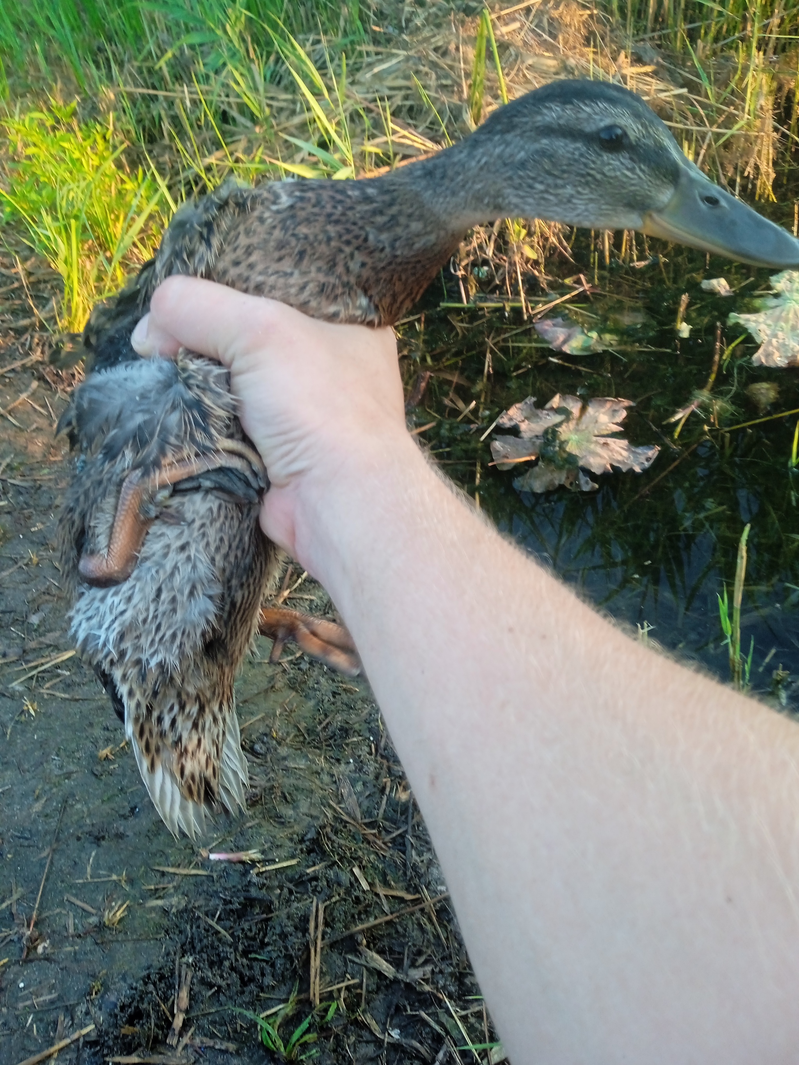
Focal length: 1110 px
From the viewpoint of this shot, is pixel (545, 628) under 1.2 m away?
yep
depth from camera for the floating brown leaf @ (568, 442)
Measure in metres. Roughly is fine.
1.08
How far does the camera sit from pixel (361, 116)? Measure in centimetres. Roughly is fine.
127
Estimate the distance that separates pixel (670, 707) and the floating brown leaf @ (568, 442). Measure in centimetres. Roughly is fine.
57
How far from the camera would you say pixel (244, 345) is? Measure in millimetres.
739
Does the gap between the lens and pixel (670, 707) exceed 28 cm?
yep
